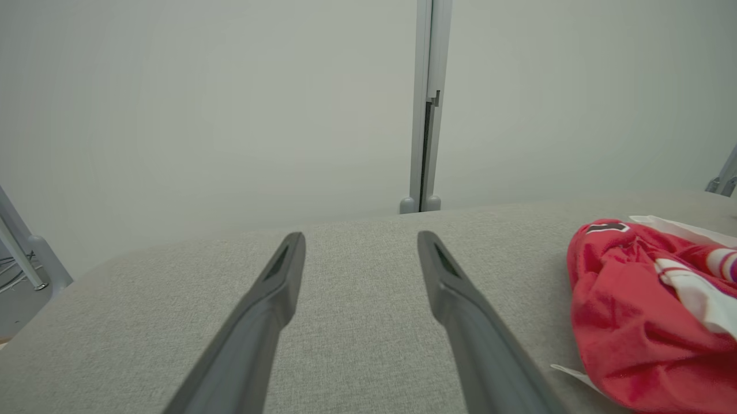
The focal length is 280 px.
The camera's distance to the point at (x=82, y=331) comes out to 26 cm.
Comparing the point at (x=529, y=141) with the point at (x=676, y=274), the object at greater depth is the point at (x=529, y=141).
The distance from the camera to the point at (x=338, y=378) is 20 cm.
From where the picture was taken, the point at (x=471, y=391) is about 6 cm away.
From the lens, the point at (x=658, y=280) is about 20 cm away.
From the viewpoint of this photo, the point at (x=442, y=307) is 8 cm away.
